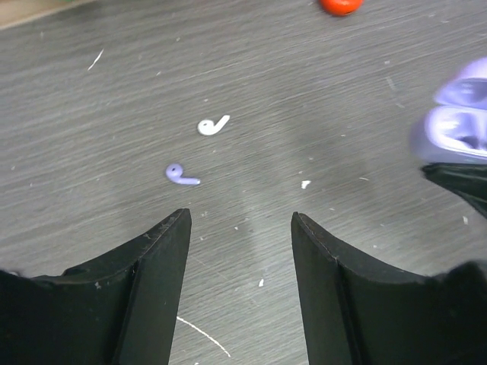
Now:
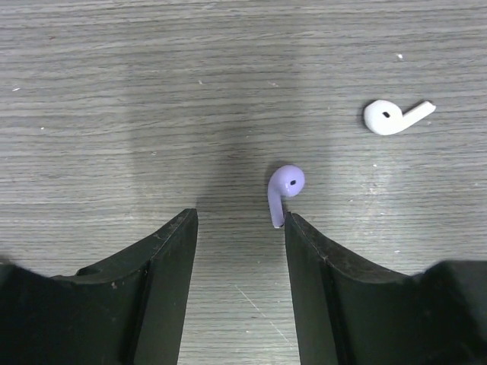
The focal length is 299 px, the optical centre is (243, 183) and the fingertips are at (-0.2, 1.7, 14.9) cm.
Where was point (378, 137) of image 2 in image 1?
[210, 137]
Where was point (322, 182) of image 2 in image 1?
[190, 167]
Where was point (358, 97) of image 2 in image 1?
[193, 122]
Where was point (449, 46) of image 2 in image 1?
[225, 90]
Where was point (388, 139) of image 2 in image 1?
[215, 137]
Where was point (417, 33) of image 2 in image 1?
[209, 89]
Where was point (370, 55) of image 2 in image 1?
[192, 103]
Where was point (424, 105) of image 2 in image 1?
[224, 117]
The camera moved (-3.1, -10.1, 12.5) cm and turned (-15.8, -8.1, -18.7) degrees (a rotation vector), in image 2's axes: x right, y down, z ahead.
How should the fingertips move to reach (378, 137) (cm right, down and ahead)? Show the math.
In image 1: (210, 137)
Lens distortion: small
With the camera's turn undone = (210, 137) rotated by (15.8, 8.1, 18.7) degrees = (283, 46)
Shift in x = 283 - 378 = -95 px
Pixels from centre = 283 - 243 = 40 px
Depth = (focal length · move right - pixels from centre · move ahead) / shift = (299 · (-3.1) - 40 · 12.5) / (-95) = (-926.9 - 500) / (-95) = -1426.9 / (-95) = 15.0 cm
Right of the camera = (x - centre x) · depth / focal length = (378 - 243) · 15.0 / 299 = 6.8 cm
Down from the camera = (y - centre y) · depth / focal length = (137 - 183) · 15.0 / 299 = -2.3 cm
From the fingertips = (right, down, depth) - fingertips = (6.8, -2.3, 15.0) - (-0.2, 1.7, 14.9) = (7.0, -4.0, 0.1) cm
Would the fingertips close on that exact spot? no
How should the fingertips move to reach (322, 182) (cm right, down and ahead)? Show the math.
In image 1: (190, 167)
Lens distortion: small
With the camera's turn undone = (190, 167) rotated by (15.8, 8.1, 18.7) degrees = (253, 73)
Shift in y = 73 - 182 = -109 px
Pixels from centre = 73 - 183 = -110 px
Depth = (focal length · move down - pixels from centre · move ahead) / shift = (299 · (-10.1) - (-110) · 12.5) / (-109) = (-3019.9 - (-1375)) / (-109) = -1644.9 / (-109) = 15.1 cm
Right of the camera = (x - centre x) · depth / focal length = (322 - 243) · 15.1 / 299 = 4.0 cm
Down from the camera = (y - centre y) · depth / focal length = (182 - 183) · 15.1 / 299 = -0.1 cm
From the fingertips = (right, down, depth) - fingertips = (4.0, -0.1, 15.1) - (-0.2, 1.7, 14.9) = (4.2, -1.8, 0.2) cm
Would the fingertips close on that exact spot? maybe
